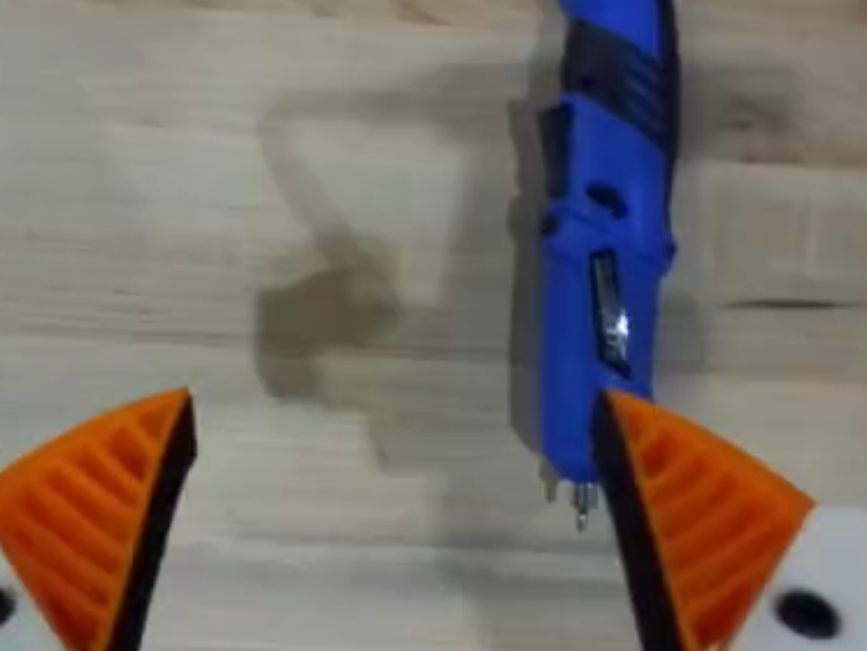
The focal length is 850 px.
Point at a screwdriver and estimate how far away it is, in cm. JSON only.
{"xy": [603, 245], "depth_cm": 33.1}
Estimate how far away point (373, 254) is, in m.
0.369
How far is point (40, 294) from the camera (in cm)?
36.8
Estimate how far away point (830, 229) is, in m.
0.374
